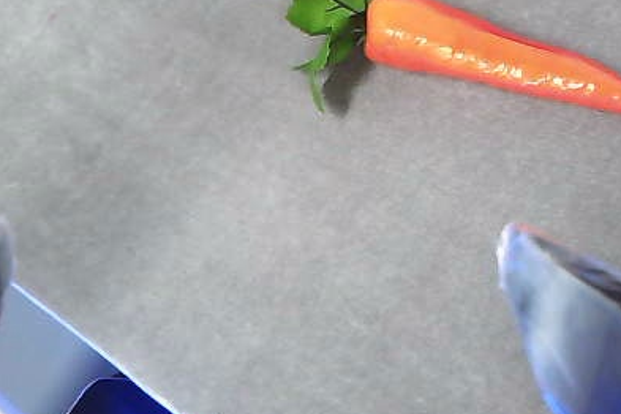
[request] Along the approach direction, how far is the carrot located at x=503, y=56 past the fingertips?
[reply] 22.4 centimeters.
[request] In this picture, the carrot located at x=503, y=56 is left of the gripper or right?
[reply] Right.
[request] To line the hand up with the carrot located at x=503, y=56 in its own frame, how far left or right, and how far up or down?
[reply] Right by 12.0 centimeters and down by 3.2 centimeters.
